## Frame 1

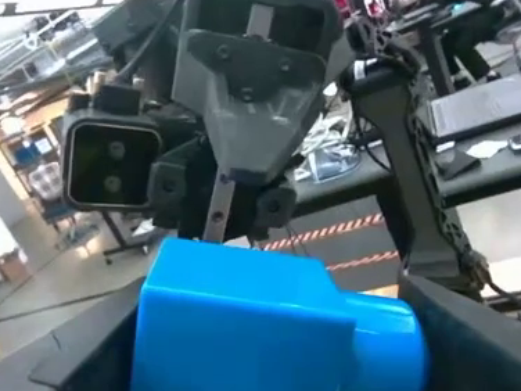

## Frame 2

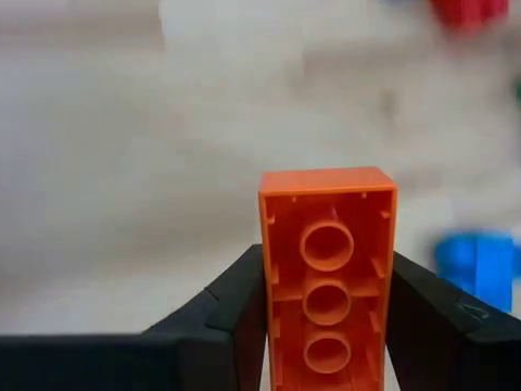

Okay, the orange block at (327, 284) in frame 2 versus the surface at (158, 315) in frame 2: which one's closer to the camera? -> orange block at (327, 284) in frame 2
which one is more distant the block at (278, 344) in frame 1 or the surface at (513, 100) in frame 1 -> surface at (513, 100) in frame 1
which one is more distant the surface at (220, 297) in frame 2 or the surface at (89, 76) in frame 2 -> surface at (89, 76) in frame 2
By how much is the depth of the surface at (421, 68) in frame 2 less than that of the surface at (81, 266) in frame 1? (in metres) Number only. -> 4.64
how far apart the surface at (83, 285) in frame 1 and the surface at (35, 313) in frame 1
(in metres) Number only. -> 0.52
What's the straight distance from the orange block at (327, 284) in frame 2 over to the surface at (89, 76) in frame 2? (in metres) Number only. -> 0.22
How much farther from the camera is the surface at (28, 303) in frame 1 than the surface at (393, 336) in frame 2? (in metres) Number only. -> 4.50
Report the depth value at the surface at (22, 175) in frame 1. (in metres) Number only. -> 5.48
